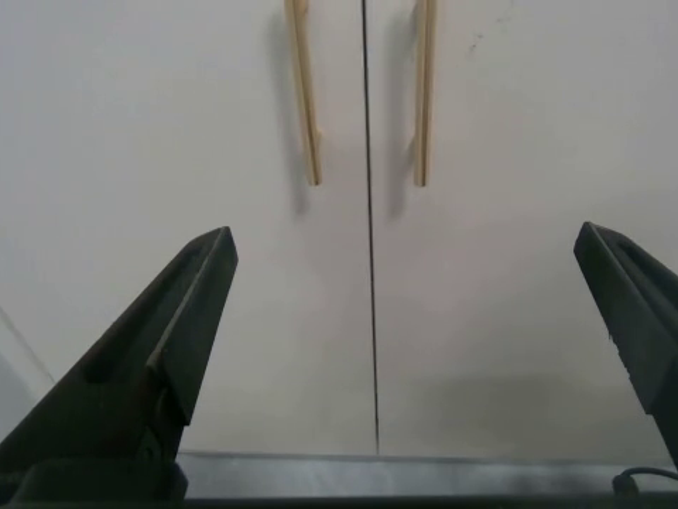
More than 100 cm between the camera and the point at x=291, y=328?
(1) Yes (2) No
2
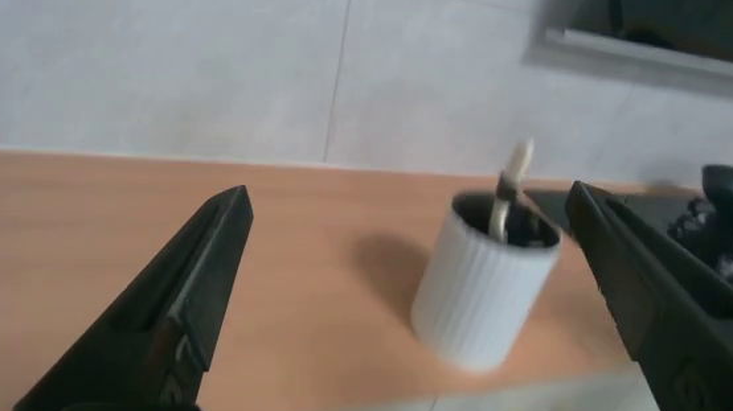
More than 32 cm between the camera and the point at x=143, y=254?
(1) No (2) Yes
2
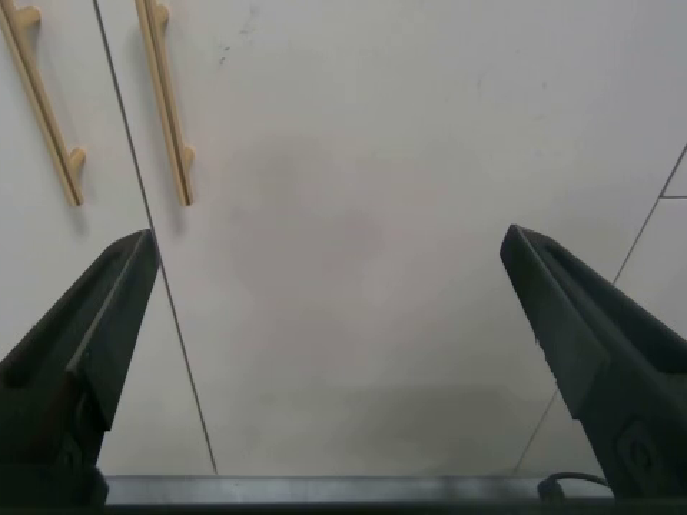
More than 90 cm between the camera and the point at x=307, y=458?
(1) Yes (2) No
2
